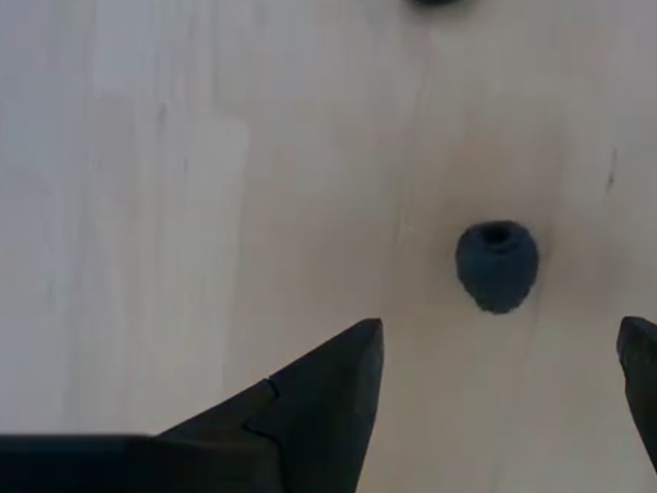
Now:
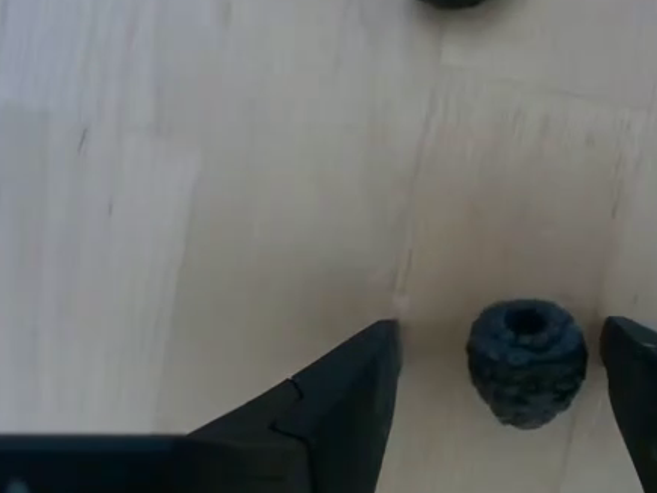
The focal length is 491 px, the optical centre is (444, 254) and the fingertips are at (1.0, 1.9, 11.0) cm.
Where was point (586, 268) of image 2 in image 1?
[540, 197]
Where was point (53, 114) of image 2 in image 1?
[136, 99]
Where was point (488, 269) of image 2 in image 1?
[468, 201]
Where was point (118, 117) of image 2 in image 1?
[190, 101]
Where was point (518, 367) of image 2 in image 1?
[489, 266]
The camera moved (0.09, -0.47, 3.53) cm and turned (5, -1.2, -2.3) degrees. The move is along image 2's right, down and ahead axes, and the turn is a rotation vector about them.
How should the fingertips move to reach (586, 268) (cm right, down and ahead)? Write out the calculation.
Match in image 1: (540, 197)
Lens distortion: small
With the camera's turn undone = (540, 197) rotated by (-5, 1.2, 2.3) degrees = (551, 244)
Disparity in x = 551 - 586 = -35 px
Pixels from centre = 551 - 444 = 107 px
Depth = (focal length * move right - pixels from centre * move ahead) / disparity = (491 * 0.09 - 107 * 3.53) / (-35) = (44.19 - 377.71) / (-35) = -333.52 / (-35) = 9.5 cm
Right of the camera = (x - centre x) * depth / focal length = (586 - 444) * 9.5 / 491 = 2.7 cm
Down from the camera = (y - centre y) * depth / focal length = (268 - 254) * 9.5 / 491 = 0.3 cm
Offset = (right, down, depth) - fingertips = (2.7, 0.3, 9.5) - (1.0, 1.9, 11.0) = (1.7, -1.6, -1.5) cm
Between the fingers? no
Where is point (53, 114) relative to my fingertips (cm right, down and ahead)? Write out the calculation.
Match in image 1: (136, 99)
Lens distortion: small
With the camera's turn undone = (136, 99) rotated by (-5, 1.2, 2.3) degrees = (163, 135)
Disparity in x = 163 - 53 = 110 px
Pixels from centre = 163 - 444 = -281 px
Depth = (focal length * move right - pixels from centre * move ahead) / disparity = (491 * 0.09 - (-281) * 3.53) / 110 = (44.19 - (-991.93)) / 110 = 1036.12 / 110 = 9.4 cm
Right of the camera = (x - centre x) * depth / focal length = (53 - 444) * 9.4 / 491 = -7.5 cm
Down from the camera = (y - centre y) * depth / focal length = (114 - 254) * 9.4 / 491 = -2.7 cm
Offset = (right, down, depth) - fingertips = (-7.5, -2.7, 9.4) - (1.0, 1.9, 11.0) = (-8.5, -4.6, -1.6) cm
Between the fingers? no
